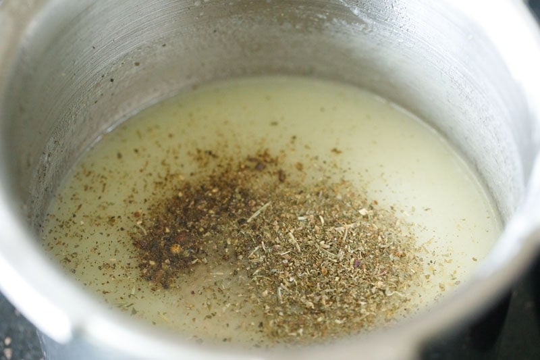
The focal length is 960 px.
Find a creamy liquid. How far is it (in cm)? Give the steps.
Position in the image: (242, 131)
Edges: (50, 215), (472, 171)
Size in pixels = sqrt((472 - 50)^2 + (215 - 171)^2) = 424 px
Real size ≈ 15.5 cm
Depth = focal length * real size / size in pixels = 960 * 15.5 / 424 = 35.1 cm
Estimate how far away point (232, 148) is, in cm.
36.1
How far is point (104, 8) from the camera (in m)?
0.33
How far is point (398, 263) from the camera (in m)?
0.33
